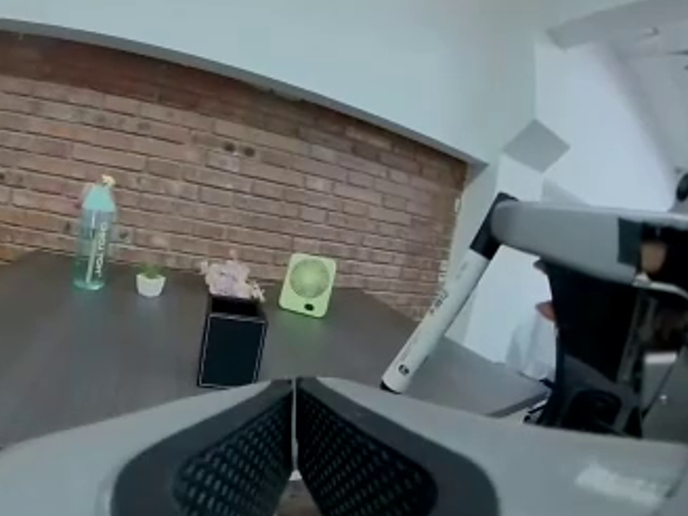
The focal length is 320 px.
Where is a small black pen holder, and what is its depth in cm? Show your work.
Pixel: (235, 324)
Endpoints: (202, 340), (262, 348)
Apparent size = √((262 − 202)² + (348 − 340)²) = 61 px
Physical size ≈ 8.9 cm
Depth = focal length × physical size ÷ apparent size = 320 × 8.9 ÷ 61 = 46.7 cm
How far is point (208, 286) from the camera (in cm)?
89.8
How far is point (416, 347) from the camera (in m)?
0.180
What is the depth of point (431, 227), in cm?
144.6
